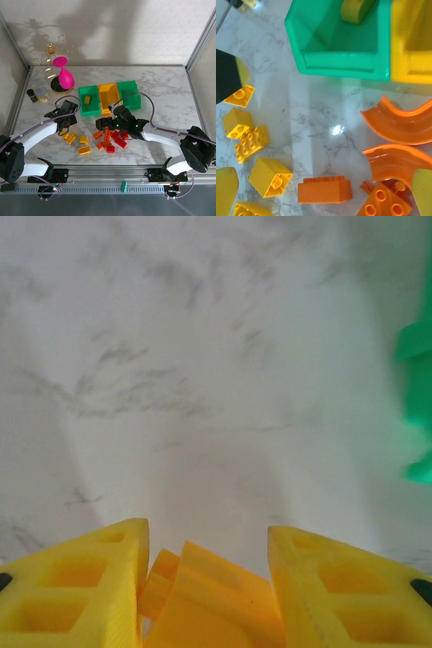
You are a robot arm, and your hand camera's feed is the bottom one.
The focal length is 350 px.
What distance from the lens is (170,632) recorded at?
0.08 meters

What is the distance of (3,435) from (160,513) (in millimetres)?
73

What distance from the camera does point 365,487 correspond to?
0.516ft

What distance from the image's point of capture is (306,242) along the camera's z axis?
0.516 feet

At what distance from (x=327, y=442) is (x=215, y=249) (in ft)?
0.32

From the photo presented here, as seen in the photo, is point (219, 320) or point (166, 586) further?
point (219, 320)

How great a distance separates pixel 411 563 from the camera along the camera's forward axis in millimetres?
158

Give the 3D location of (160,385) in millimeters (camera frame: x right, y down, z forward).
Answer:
(-24, -20, 151)

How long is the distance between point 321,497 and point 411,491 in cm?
4.1

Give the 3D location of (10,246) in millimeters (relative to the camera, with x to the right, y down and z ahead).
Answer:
(-88, -79, 146)

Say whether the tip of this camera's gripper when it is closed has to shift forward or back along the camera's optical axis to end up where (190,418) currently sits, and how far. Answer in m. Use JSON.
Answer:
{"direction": "forward", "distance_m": 0.056}

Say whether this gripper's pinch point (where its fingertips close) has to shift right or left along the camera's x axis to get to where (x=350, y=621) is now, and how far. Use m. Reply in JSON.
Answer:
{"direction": "right", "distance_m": 0.023}

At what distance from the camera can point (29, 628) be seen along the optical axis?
6.1cm

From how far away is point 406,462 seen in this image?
159mm

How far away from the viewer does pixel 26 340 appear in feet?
0.48

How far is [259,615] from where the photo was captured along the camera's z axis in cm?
8.7

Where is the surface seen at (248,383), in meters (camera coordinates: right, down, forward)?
(0.014, -0.021, 0.154)

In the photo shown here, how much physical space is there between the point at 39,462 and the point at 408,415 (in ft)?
0.53

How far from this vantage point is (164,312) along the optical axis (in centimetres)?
15.1

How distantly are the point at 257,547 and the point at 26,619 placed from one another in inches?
4.22

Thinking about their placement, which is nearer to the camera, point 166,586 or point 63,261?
point 166,586

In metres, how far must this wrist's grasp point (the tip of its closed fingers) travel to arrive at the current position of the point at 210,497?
0.06

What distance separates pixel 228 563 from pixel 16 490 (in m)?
0.10

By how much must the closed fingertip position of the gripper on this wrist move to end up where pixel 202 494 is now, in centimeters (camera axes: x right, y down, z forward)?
(-0.4, -0.3, 5.6)
